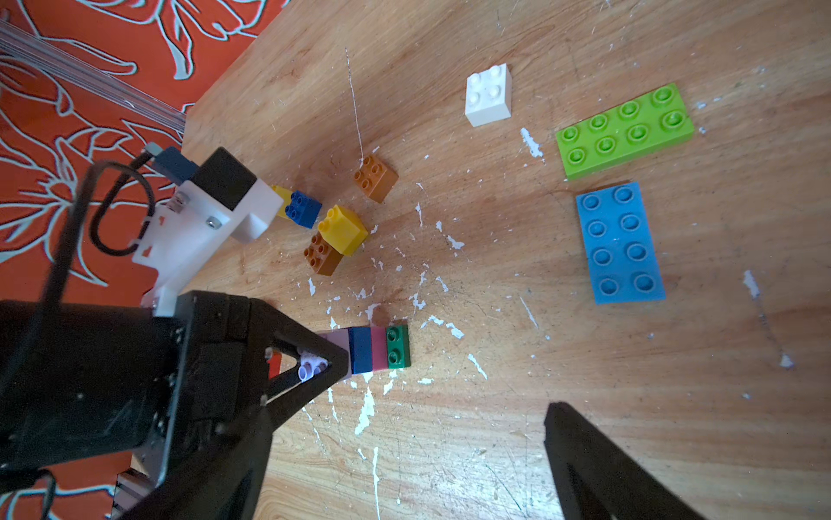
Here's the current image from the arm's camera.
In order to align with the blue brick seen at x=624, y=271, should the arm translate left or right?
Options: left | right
right
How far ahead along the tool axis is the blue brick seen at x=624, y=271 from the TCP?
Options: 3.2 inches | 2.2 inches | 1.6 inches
3.2 inches
